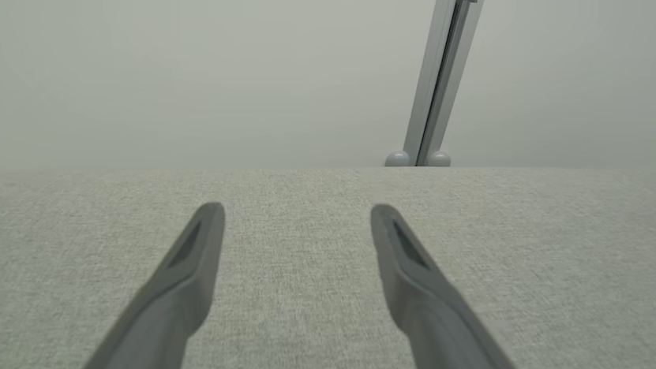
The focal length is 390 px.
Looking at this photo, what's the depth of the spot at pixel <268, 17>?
About 50.2 cm.
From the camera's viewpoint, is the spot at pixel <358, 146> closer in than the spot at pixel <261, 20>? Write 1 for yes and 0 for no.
0
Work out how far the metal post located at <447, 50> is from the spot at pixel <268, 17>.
About 26.7 cm.
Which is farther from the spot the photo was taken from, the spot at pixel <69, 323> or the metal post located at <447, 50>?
The metal post located at <447, 50>.
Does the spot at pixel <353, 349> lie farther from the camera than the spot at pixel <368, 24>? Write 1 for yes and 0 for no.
0
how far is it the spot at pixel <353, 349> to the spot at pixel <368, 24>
About 47.0 cm.
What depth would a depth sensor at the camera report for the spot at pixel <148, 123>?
About 54.9 cm.
